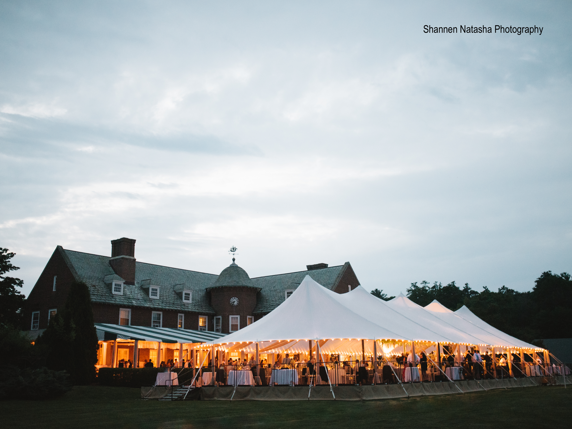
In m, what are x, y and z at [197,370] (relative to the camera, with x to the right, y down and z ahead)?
(-3.66, 6.41, 21.51)

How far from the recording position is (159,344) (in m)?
28.5

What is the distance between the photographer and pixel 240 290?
127 ft

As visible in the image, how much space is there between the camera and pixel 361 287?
2349 cm

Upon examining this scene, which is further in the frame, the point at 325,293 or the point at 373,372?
the point at 325,293

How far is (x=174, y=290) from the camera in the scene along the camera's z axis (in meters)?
38.4

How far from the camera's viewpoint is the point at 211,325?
39.0 m

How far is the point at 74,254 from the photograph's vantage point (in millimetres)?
34805

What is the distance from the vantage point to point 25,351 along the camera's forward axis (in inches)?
735

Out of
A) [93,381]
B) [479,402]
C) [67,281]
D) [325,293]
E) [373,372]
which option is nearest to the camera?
[479,402]

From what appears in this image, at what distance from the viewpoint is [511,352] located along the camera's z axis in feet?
90.3

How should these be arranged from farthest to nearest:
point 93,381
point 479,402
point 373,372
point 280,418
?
point 93,381
point 373,372
point 479,402
point 280,418

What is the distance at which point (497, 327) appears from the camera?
50100 millimetres

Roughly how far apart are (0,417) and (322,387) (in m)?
8.54

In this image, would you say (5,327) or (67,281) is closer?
(5,327)

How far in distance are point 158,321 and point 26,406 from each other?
2062cm

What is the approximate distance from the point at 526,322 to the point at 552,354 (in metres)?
34.5

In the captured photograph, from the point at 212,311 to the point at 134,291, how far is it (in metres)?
6.47

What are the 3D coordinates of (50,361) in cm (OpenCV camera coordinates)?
(-990, 618, 2196)

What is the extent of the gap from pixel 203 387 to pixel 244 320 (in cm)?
2074

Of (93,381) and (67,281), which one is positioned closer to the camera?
(93,381)

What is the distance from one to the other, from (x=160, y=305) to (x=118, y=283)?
3.26 m

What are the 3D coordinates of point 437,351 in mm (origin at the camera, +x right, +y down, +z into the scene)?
(6675, 6021, 22986)
